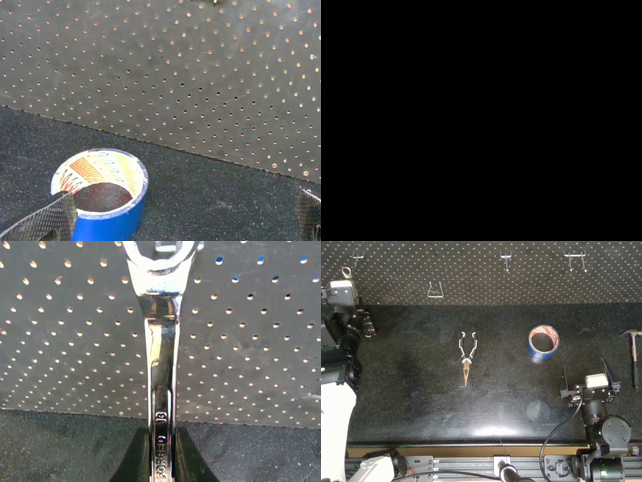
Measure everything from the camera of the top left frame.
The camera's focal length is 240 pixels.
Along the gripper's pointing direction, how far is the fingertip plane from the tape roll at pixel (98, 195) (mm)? 127 mm.
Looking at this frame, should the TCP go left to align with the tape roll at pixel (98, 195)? Yep.
